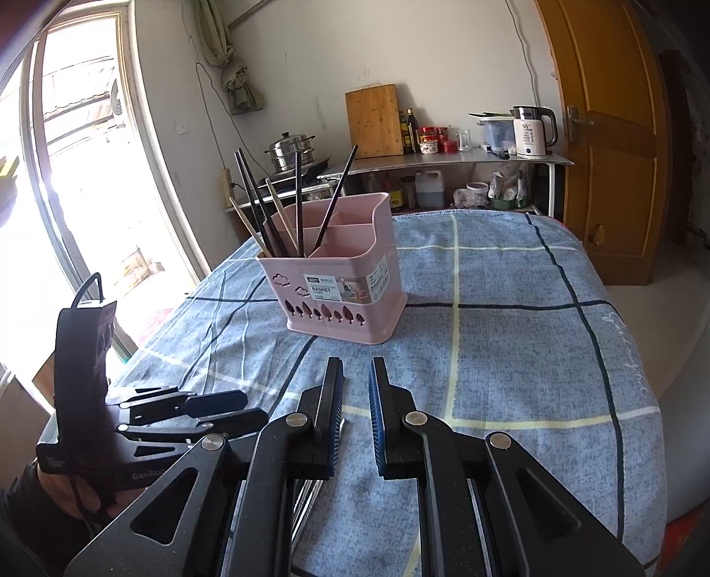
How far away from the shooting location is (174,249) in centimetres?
132.9

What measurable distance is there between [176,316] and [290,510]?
0.538 meters

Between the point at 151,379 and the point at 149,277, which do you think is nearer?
the point at 151,379

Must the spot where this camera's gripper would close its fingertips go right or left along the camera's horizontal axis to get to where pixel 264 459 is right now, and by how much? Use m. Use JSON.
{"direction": "left", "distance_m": 0.025}

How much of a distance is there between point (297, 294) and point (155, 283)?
3.572 meters

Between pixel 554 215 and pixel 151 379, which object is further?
pixel 554 215

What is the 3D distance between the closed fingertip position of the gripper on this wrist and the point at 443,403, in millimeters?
130

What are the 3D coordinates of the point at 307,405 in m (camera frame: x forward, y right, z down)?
(0.090, -0.016, 0.038)

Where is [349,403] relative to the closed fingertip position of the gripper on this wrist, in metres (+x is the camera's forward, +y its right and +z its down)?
(0.113, -0.005, 0.062)

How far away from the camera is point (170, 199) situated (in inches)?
45.78

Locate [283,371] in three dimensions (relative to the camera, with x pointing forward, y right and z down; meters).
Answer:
(0.294, -0.078, 0.083)

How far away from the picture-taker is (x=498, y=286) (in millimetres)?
318

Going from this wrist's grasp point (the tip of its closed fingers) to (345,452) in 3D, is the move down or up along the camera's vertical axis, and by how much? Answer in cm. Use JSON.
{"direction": "down", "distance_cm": 9.2}

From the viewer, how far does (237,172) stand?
147.5cm

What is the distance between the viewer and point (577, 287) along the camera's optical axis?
0.878ft

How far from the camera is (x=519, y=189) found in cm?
119.2

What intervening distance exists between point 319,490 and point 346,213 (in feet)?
0.959

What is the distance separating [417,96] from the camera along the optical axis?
3.907ft

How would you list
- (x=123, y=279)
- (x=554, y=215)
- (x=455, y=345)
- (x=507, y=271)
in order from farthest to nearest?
(x=123, y=279)
(x=554, y=215)
(x=507, y=271)
(x=455, y=345)

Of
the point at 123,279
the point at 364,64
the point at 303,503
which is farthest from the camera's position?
the point at 123,279

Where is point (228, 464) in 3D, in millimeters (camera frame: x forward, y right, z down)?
(63, -36, 48)

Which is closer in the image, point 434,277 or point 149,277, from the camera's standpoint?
point 434,277

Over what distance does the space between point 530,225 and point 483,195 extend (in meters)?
1.036

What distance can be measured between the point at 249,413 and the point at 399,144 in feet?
5.005

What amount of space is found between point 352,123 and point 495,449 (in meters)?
1.683

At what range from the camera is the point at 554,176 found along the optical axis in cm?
84.9

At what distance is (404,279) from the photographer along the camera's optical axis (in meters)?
0.382
